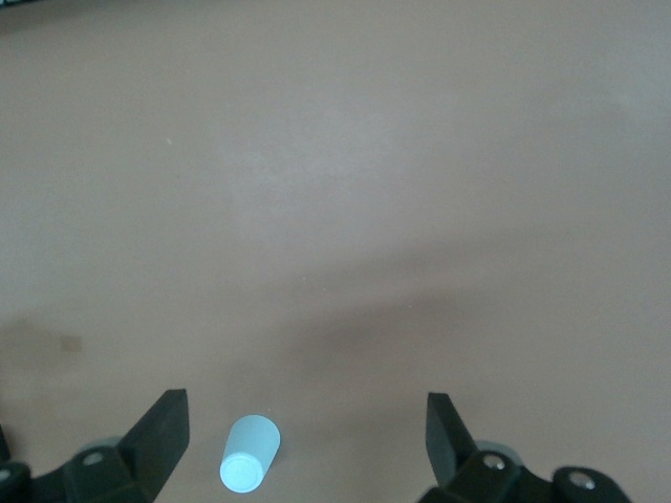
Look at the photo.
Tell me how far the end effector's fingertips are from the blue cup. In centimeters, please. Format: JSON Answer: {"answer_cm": 42.6}
